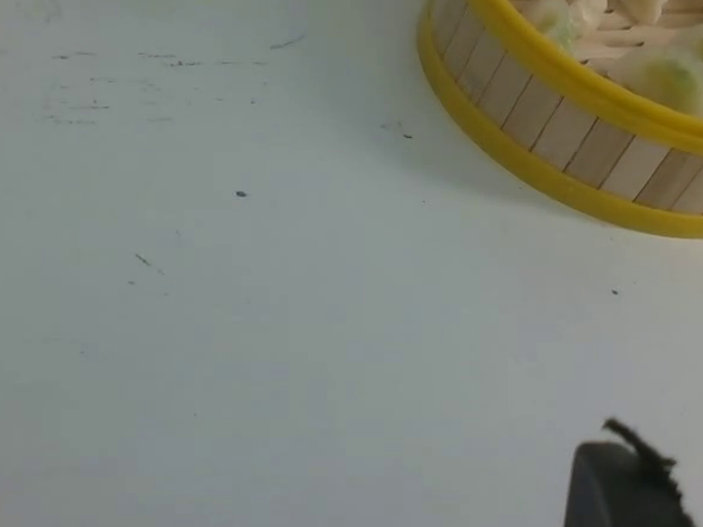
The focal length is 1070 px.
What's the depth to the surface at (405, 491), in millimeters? Looks like 398 mm.
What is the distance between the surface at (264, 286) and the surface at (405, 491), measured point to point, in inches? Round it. Close to 4 in.
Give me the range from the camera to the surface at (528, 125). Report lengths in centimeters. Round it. I'd estimate 52 cm.
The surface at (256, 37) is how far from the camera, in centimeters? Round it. I'd say 56 cm.
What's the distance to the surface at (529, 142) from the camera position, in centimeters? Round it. It's 53 cm away.
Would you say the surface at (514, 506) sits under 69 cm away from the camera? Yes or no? Yes
